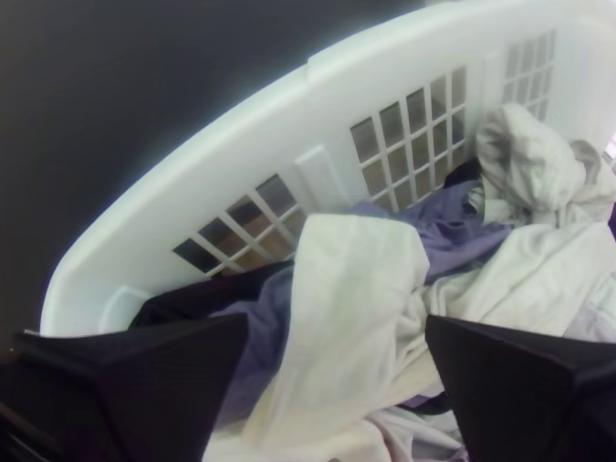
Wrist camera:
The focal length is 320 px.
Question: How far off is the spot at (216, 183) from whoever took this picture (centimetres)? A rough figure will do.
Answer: 16 cm

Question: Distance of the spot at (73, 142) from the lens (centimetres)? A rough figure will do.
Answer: 19 cm

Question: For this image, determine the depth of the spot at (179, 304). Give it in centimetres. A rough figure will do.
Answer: 18 cm

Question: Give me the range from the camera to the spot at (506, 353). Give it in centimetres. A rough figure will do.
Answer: 6 cm

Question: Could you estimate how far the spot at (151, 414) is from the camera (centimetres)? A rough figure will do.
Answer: 5 cm

